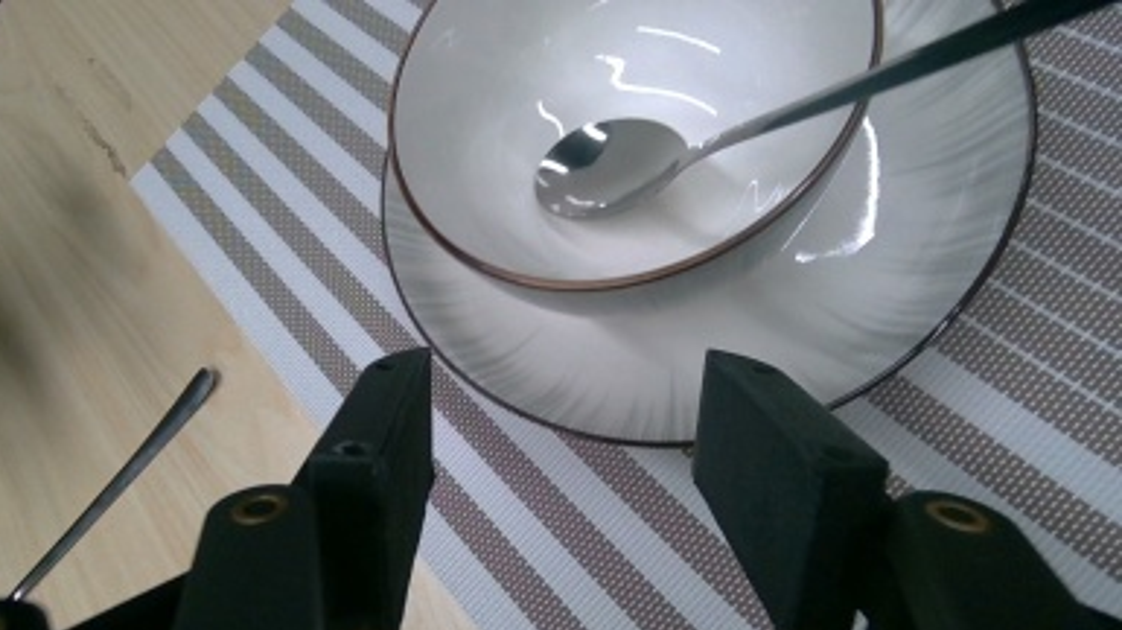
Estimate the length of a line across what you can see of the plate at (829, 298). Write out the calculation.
True size: about 15.5 cm
Edges: (420, 330), (1015, 212)
Apparent size = sqrt((1015 - 420)^2 + (330 - 212)^2) = 607 px
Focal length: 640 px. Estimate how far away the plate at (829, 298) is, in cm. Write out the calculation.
Depth = focal length * true size / apparent size = 640 * 15.5 / 607 = 16.3 cm
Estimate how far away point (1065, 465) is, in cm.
15.8
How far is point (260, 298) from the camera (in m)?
0.261
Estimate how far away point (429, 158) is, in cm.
17.0
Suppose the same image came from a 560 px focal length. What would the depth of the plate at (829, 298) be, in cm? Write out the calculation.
Depth = focal length * true size / apparent size = 560 * 15.5 / 607 = 14.3 cm
